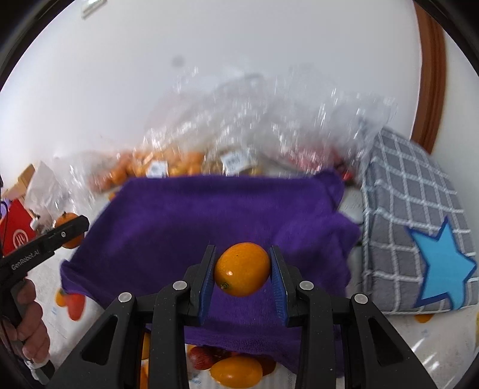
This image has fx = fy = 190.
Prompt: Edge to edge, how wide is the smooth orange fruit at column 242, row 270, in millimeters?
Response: 29 mm

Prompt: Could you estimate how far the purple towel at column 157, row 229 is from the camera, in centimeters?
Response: 24.4 cm

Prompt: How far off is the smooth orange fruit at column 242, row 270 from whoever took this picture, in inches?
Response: 3.7 in

